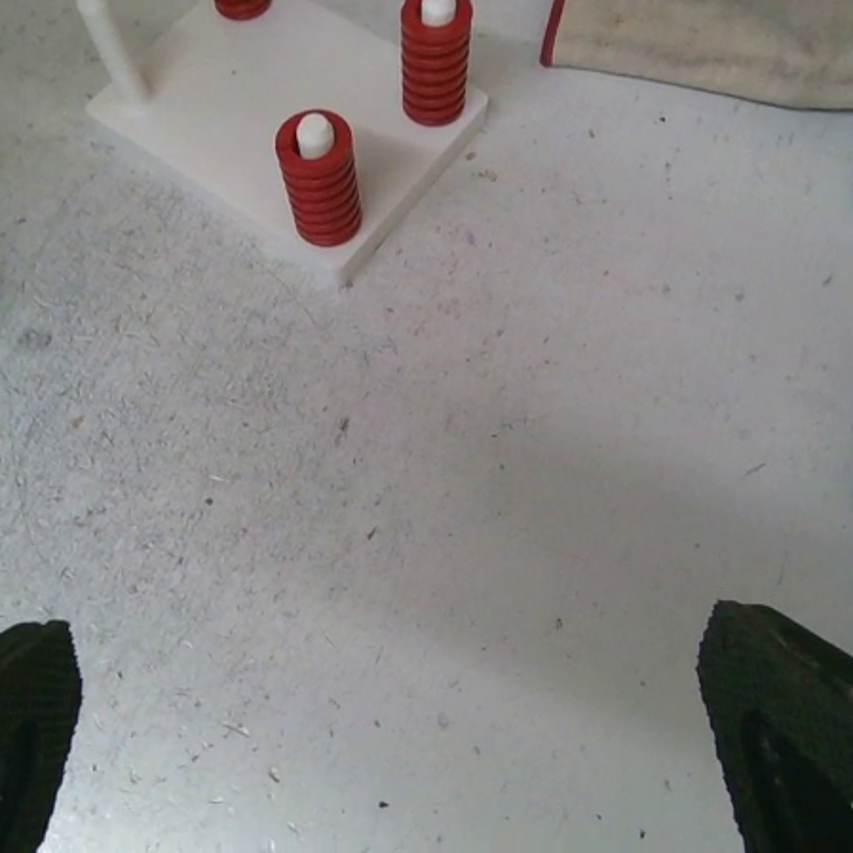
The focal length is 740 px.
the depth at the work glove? Approximately 13.7 inches.
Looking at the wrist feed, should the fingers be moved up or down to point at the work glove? Up.
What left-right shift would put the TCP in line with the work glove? Right by 7.9 inches.
